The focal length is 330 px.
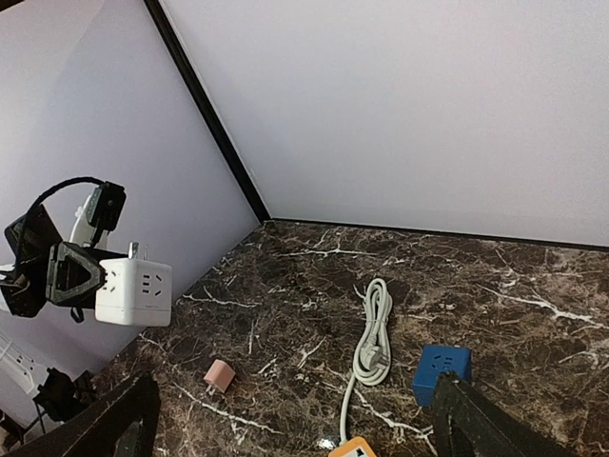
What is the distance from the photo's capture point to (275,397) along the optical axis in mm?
455

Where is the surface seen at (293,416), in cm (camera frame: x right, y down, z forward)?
(-0.3, 26.6, 41.3)

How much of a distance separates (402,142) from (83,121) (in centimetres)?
75.5

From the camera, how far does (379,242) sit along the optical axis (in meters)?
0.68

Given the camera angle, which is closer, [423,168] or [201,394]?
[201,394]

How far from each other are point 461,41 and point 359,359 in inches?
19.30

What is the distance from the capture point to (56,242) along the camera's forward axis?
13.51 inches

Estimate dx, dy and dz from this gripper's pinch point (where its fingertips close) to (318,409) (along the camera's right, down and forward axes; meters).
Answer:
(0.031, 0.200, 0.315)

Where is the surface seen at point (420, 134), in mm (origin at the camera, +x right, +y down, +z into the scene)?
(225, -171, 544)

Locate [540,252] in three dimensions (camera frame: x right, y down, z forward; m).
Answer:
(0.413, 0.040, 0.442)

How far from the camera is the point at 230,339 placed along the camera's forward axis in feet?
2.01

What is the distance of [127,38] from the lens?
0.72 m

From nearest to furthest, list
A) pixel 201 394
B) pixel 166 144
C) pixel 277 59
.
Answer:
pixel 201 394 → pixel 277 59 → pixel 166 144

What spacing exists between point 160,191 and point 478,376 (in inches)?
33.03

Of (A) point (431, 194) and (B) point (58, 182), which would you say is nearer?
(A) point (431, 194)

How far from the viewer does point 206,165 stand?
937 millimetres

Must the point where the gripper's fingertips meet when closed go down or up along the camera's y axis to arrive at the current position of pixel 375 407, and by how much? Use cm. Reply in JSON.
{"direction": "down", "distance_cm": 18.1}

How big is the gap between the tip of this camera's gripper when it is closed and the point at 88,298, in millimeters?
296

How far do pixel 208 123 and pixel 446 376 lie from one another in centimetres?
95.5

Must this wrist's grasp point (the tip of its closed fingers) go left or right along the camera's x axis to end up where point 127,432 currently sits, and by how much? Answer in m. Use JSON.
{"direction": "left", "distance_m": 0.050}

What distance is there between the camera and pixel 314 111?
2.212 ft

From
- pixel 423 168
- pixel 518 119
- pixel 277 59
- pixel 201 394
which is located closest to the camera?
pixel 518 119

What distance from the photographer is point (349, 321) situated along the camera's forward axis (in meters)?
0.53

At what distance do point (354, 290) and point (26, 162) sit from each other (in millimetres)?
803

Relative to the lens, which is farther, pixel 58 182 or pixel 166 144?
pixel 166 144

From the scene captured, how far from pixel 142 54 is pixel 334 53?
1.861 ft

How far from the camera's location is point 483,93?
0.42 metres
